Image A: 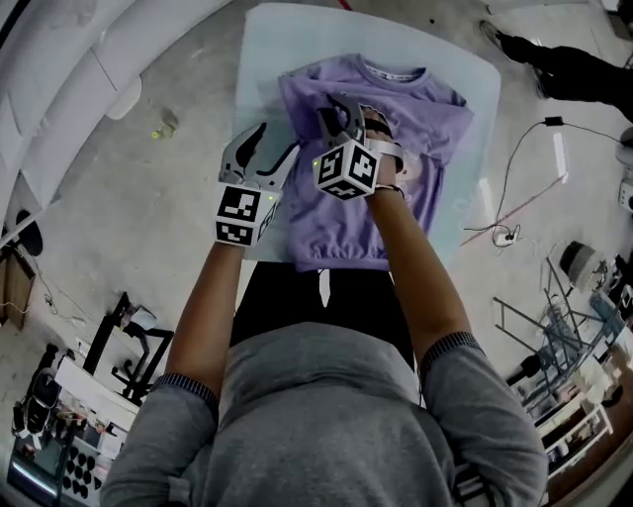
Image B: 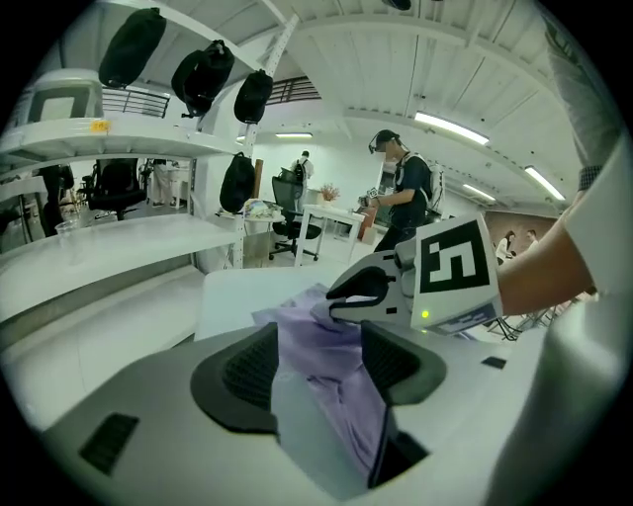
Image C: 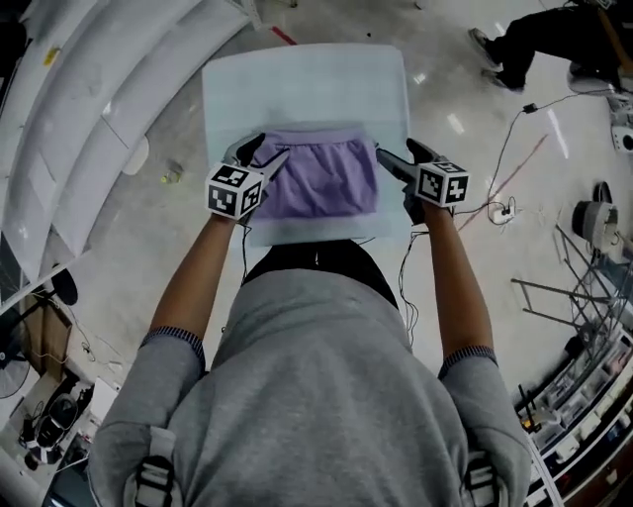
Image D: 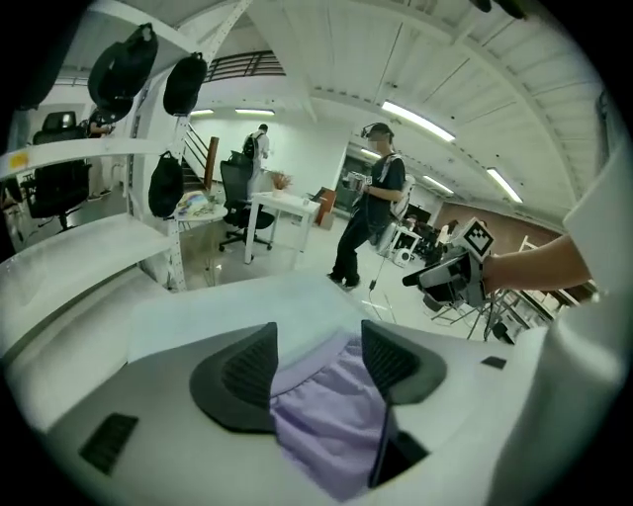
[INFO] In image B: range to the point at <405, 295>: 13 cm.
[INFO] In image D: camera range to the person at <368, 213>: 123 cm.
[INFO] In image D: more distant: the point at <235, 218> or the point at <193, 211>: The point at <235, 218>.
